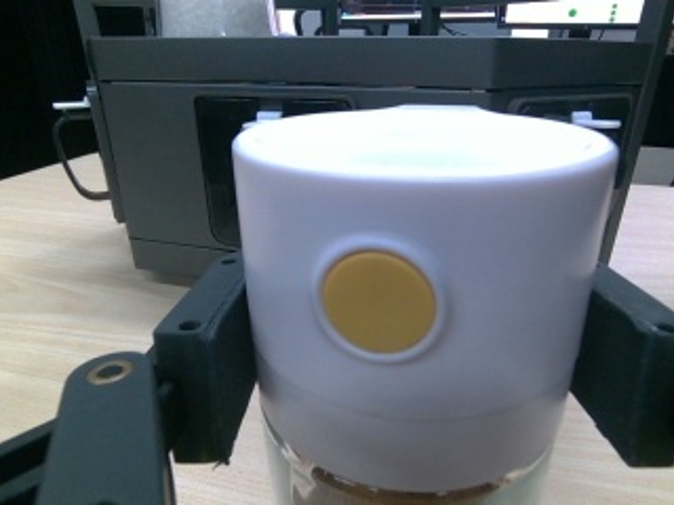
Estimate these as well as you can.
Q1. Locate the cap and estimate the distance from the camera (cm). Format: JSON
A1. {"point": [424, 209], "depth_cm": 6}

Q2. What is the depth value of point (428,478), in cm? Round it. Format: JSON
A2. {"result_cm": 7}

